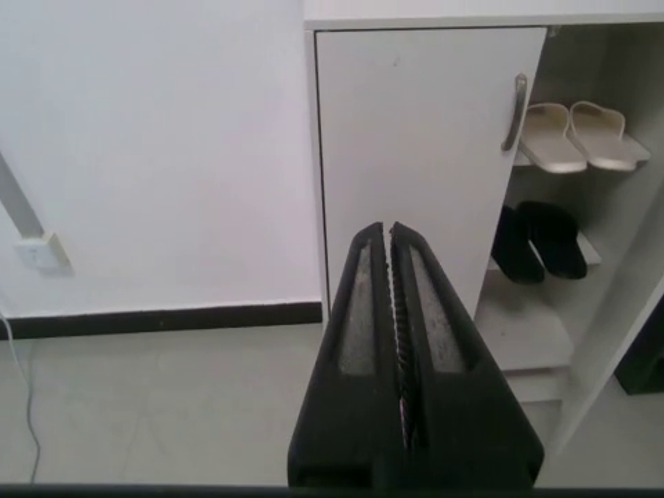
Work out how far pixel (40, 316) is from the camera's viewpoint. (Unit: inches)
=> 39.4 in
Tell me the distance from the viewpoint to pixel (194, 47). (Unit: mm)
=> 674 mm
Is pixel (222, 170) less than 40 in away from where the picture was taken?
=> yep
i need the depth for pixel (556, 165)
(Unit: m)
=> 0.555 m
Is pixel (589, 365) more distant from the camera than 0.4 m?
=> yep
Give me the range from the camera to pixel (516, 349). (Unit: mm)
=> 836 mm
